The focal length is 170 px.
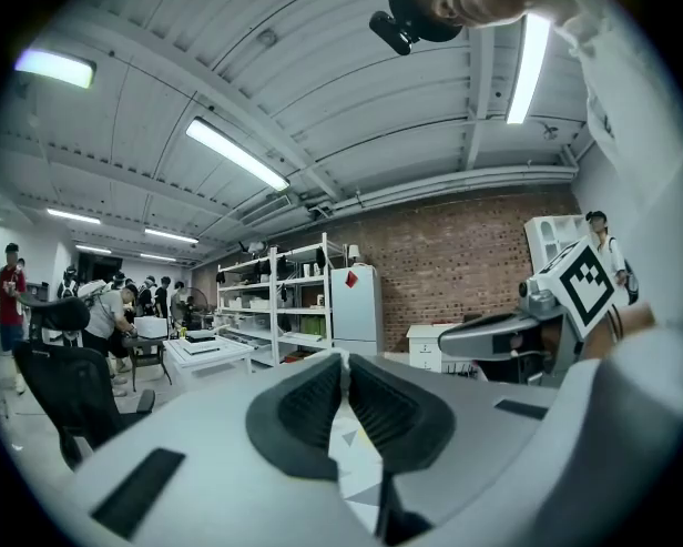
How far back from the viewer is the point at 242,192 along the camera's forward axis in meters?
2.333

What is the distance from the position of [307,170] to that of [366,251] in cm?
139.2

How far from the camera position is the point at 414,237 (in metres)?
2.210

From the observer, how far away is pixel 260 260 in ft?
8.589

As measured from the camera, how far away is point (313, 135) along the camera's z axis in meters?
1.505

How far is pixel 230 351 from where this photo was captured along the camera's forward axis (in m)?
1.112

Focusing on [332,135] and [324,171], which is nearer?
[332,135]

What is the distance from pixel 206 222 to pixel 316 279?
10.265ft

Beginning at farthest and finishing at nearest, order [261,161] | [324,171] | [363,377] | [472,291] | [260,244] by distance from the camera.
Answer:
[260,244]
[324,171]
[472,291]
[261,161]
[363,377]

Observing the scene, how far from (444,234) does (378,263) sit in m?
1.002

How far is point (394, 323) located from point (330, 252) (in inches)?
53.49

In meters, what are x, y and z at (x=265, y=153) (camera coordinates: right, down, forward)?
(-0.912, -1.441, 1.648)

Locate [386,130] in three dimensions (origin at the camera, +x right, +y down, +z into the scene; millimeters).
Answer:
(488, -1552, 1449)

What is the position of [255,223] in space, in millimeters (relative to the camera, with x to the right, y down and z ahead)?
(-1607, -934, 2854)

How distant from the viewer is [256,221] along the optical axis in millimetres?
2750

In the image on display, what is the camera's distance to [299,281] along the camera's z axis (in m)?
2.191

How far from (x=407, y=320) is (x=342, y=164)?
7.483 feet

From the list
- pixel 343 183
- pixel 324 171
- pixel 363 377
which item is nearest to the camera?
pixel 363 377

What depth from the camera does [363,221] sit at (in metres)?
2.578

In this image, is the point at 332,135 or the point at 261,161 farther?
the point at 332,135

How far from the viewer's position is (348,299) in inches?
74.48

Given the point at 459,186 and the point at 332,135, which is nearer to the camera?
the point at 332,135

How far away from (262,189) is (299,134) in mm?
1188
